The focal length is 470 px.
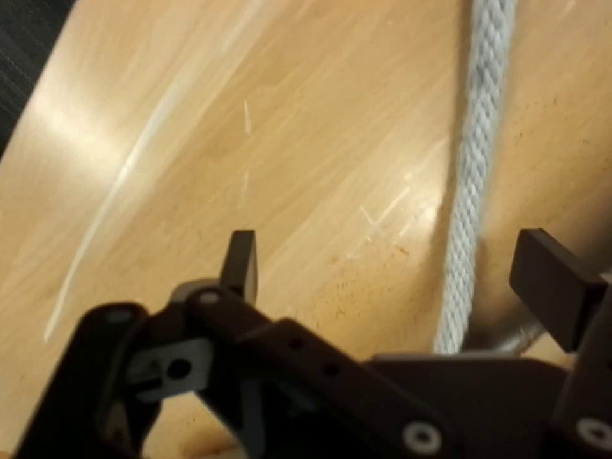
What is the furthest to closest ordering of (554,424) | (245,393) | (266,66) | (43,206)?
(43,206) → (266,66) → (245,393) → (554,424)

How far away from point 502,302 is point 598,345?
273 mm

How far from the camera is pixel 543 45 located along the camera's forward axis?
250mm

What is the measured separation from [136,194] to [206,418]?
0.222 metres

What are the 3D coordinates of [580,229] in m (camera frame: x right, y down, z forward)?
(0.184, 0.000, 0.313)

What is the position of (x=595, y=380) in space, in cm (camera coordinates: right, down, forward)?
(4.8, 2.5, 7.8)

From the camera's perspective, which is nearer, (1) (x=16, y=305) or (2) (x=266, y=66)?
(2) (x=266, y=66)

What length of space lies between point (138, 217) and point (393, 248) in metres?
0.169

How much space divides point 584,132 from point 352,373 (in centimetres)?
26.5

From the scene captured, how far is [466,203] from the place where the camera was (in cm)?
29.5

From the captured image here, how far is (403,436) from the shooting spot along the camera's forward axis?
0.067 m

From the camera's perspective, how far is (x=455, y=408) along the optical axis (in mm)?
81

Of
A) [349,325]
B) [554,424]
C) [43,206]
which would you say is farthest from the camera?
[349,325]

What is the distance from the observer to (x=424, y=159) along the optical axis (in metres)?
0.283

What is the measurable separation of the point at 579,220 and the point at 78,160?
12.66 inches

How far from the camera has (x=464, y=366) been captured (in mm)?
92

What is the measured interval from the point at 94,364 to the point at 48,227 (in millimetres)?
252

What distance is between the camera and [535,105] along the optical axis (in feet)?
0.878

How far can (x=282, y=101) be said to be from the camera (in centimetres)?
26.5

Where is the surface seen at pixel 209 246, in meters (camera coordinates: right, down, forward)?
(-0.065, 0.011, 0.315)

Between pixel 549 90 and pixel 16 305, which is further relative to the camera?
pixel 16 305

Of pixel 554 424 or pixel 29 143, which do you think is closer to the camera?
pixel 554 424

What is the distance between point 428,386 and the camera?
8.6cm
